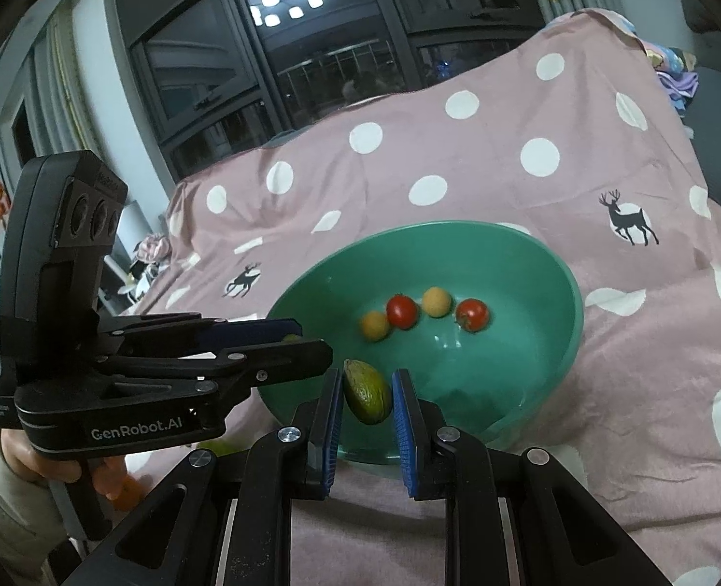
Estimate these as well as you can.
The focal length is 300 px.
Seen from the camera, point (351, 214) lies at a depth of 526 mm.
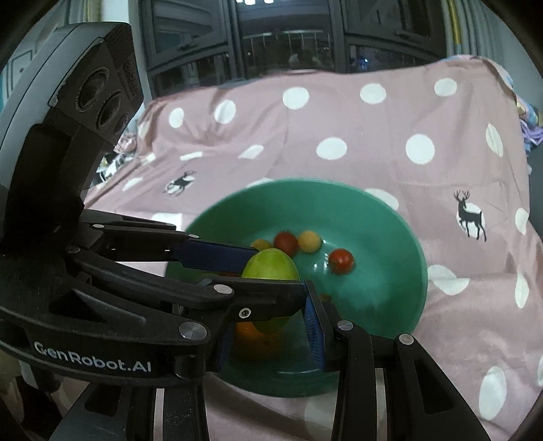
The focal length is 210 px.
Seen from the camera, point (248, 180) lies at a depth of 396 mm.
